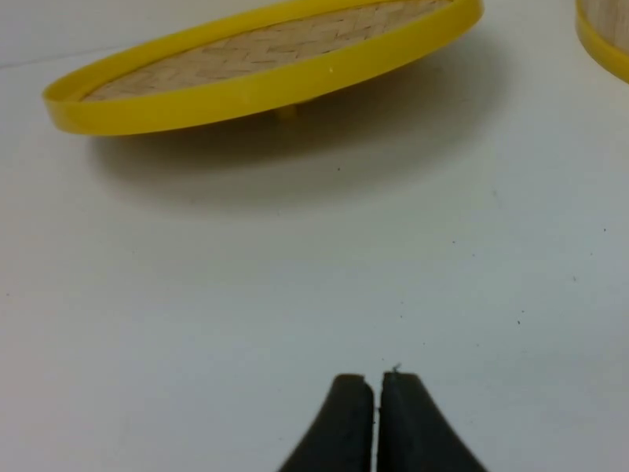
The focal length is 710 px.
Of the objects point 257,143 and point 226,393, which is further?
point 257,143

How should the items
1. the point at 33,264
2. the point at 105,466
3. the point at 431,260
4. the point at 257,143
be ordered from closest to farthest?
the point at 105,466 < the point at 431,260 < the point at 33,264 < the point at 257,143

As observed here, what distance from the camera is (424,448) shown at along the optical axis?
0.088 m

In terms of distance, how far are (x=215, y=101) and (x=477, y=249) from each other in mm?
136

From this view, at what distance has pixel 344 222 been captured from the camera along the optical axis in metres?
0.360

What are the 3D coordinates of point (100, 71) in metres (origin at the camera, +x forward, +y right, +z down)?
(0.472, -0.137, -0.106)

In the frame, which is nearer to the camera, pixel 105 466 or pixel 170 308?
pixel 105 466

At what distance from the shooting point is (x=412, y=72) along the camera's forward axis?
462 mm

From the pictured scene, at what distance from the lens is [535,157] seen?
0.373 meters

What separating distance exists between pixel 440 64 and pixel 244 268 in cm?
21.1

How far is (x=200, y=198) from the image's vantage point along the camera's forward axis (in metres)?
0.396

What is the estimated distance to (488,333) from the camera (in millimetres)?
289

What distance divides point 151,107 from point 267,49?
0.185 metres

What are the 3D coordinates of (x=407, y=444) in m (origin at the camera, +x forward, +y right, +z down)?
(0.089, 0.012, 0.027)

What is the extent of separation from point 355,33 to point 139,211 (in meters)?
0.181

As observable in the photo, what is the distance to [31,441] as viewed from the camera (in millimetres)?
290

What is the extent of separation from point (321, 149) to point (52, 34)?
0.856 feet

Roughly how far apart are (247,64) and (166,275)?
178 mm

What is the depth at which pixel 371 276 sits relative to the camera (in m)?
0.327

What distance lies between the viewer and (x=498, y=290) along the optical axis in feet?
1.005

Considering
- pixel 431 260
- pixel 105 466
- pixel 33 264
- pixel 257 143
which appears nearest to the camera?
pixel 105 466

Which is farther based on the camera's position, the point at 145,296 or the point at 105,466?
the point at 145,296

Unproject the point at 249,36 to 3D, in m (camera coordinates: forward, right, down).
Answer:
(0.516, -0.046, -0.143)
